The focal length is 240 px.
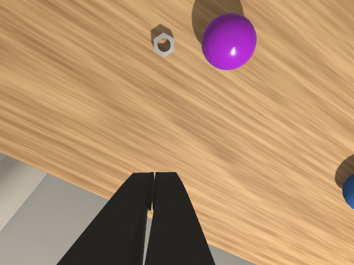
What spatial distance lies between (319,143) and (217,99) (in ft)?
0.38

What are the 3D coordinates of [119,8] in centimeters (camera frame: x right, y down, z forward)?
(-4.4, -9.6, 18.3)

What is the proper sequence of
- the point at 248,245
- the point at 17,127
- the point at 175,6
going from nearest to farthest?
the point at 175,6, the point at 17,127, the point at 248,245

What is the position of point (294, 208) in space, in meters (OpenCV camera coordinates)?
(0.135, 0.088, 0.274)

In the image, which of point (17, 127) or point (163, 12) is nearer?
point (163, 12)

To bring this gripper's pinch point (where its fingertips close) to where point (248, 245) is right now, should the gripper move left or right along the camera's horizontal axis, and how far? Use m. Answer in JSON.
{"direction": "right", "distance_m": 0.102}

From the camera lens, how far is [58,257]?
48.8 cm

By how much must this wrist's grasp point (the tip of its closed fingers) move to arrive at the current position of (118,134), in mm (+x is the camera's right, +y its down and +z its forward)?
(-47, -19, 118)

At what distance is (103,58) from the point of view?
199 millimetres

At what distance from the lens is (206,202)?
26.8 centimetres

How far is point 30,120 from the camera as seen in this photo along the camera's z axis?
222mm

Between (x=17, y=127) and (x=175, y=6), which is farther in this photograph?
(x=17, y=127)

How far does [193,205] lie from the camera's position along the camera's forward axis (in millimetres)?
270

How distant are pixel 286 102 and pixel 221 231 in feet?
0.56

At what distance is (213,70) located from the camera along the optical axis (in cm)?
20.4

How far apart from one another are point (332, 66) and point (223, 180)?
5.79 inches

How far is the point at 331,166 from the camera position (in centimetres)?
24.9

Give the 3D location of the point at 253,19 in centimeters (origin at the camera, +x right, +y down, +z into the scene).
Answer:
(6.0, -9.0, 18.7)

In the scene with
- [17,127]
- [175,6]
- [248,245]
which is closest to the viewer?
[175,6]

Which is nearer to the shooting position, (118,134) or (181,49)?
(181,49)

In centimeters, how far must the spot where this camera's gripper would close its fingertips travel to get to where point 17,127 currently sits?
18.3

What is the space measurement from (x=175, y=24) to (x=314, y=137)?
170mm

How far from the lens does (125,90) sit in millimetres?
211

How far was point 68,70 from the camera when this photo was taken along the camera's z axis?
202 mm

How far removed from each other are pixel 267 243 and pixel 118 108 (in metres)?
0.25

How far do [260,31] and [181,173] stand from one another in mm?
152
